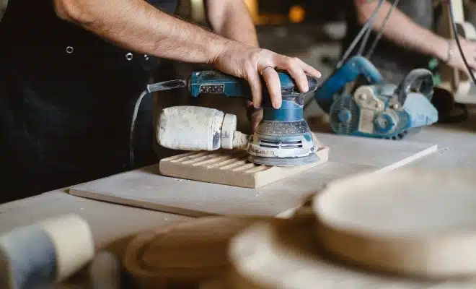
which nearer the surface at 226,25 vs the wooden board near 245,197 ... the wooden board near 245,197
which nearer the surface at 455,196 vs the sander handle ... the surface at 455,196
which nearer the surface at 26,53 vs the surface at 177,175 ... the surface at 177,175
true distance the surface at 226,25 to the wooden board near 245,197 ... 0.73m
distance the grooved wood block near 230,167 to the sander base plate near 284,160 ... 0.10m
